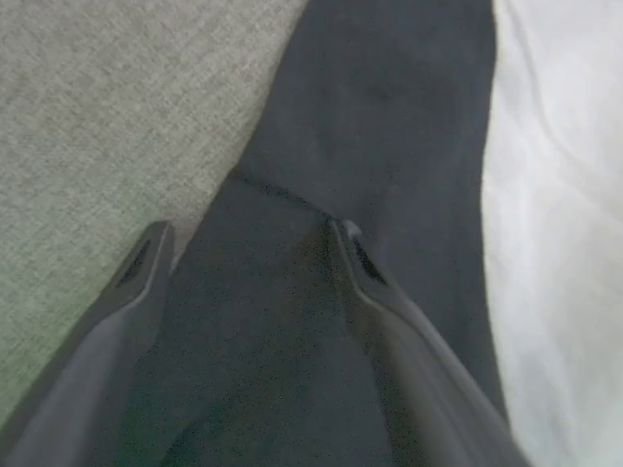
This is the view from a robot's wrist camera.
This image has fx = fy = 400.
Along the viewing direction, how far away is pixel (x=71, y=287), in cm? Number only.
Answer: 8.4
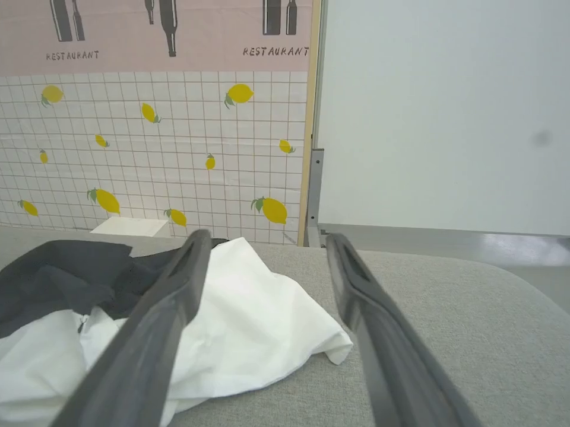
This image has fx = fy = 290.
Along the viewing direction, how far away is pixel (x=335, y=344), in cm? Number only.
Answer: 26.4
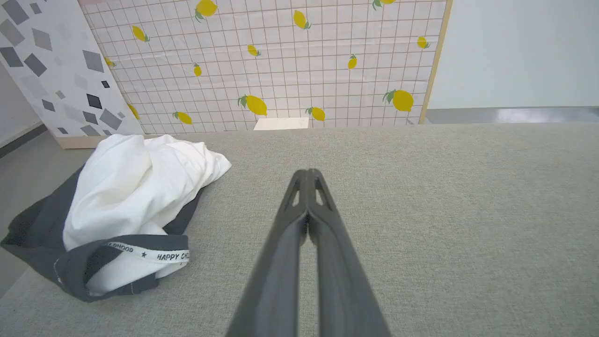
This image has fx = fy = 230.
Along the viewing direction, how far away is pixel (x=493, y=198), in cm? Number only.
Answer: 27.1
